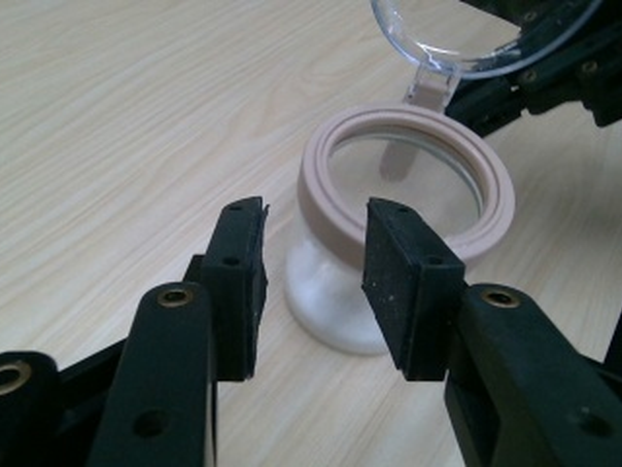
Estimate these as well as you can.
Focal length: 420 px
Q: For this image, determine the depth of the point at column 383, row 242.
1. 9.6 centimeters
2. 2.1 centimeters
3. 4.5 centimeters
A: 1. 9.6 centimeters
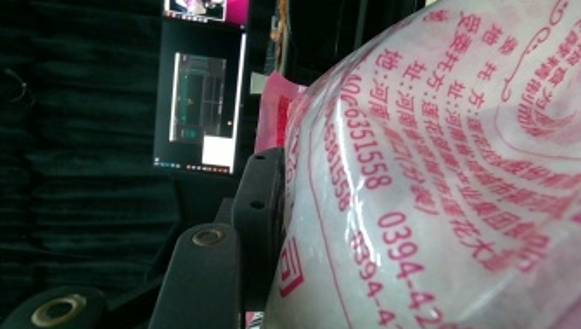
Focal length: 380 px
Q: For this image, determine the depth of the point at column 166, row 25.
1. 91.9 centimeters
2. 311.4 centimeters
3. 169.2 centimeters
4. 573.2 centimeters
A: 3. 169.2 centimeters
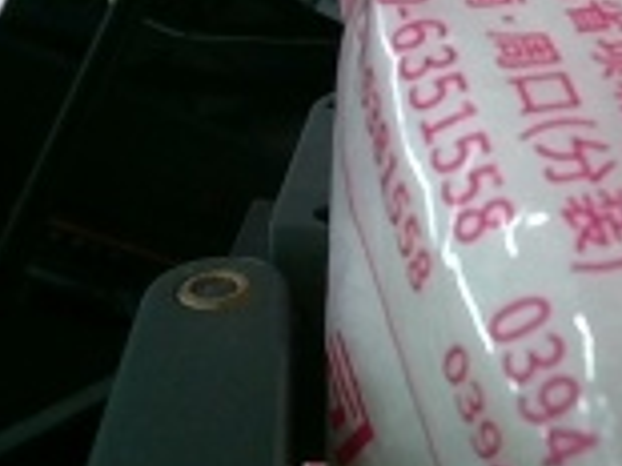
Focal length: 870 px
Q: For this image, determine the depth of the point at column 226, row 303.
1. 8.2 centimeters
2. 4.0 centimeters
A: 1. 8.2 centimeters
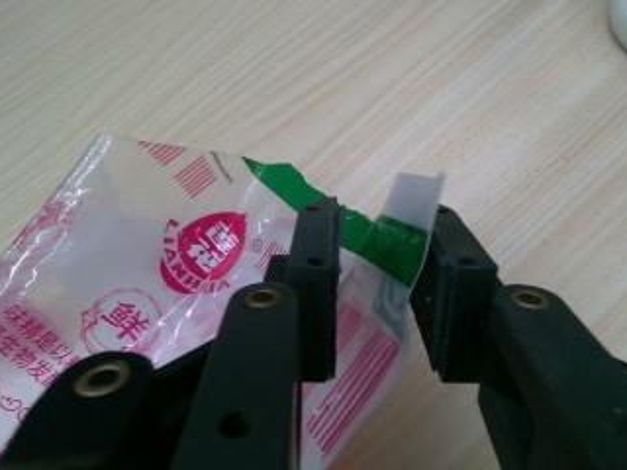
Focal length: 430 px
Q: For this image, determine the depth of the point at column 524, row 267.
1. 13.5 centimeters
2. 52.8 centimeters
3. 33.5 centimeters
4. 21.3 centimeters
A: 1. 13.5 centimeters
